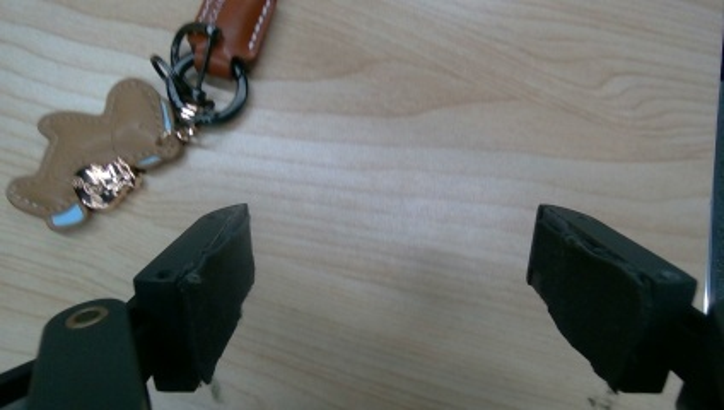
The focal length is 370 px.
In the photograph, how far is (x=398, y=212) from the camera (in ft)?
0.441

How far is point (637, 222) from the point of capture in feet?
0.472

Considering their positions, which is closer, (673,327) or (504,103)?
(673,327)

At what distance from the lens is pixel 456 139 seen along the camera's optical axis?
14.3 cm

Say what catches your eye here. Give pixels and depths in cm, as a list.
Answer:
- bear keychain (89, 166): 12.3 cm

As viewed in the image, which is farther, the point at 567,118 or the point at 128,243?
the point at 567,118

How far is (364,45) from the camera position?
146 millimetres

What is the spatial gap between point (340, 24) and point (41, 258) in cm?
13.3

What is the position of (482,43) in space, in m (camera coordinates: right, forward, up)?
(0.050, 0.152, 0.066)

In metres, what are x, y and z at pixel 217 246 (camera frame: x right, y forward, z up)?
(-0.029, 0.076, -0.009)

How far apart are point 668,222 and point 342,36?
14.8 centimetres

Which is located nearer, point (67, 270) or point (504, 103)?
point (67, 270)

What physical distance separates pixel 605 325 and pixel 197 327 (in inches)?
2.99

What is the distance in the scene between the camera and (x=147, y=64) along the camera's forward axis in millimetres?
136

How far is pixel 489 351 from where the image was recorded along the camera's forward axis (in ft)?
0.422

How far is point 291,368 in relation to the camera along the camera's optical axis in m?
0.121

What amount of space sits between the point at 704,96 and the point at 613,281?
148 mm

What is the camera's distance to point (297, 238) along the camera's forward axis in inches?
5.09
